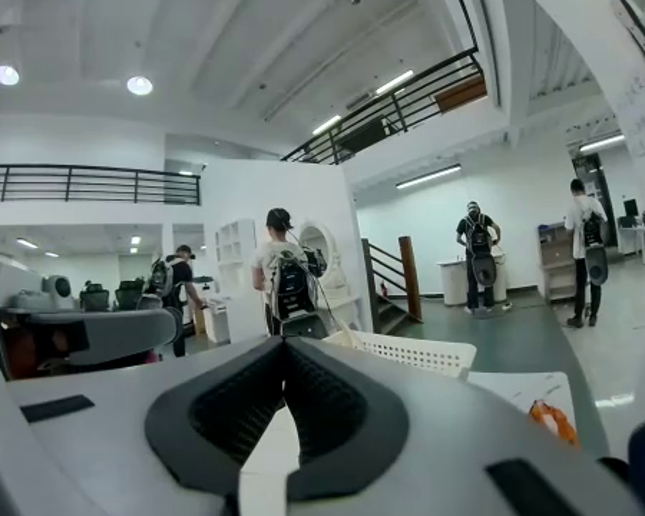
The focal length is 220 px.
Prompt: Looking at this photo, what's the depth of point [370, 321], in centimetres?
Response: around 216.9 cm

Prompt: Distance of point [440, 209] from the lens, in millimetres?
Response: around 3923 mm

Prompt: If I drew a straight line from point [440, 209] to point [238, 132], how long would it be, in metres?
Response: around 5.571 m

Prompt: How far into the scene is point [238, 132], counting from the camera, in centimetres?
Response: around 527.4 cm

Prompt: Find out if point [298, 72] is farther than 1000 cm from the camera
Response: nope

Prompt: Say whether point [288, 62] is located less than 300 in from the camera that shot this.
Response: yep

